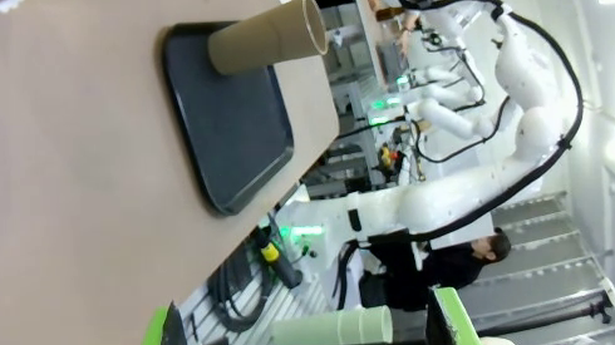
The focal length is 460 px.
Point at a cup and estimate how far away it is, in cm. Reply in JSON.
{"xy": [288, 31], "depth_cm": 59.3}
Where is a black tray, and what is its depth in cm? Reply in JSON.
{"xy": [232, 117], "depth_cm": 68.5}
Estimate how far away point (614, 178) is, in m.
3.305
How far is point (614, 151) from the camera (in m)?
3.162
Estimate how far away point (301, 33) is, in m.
0.587
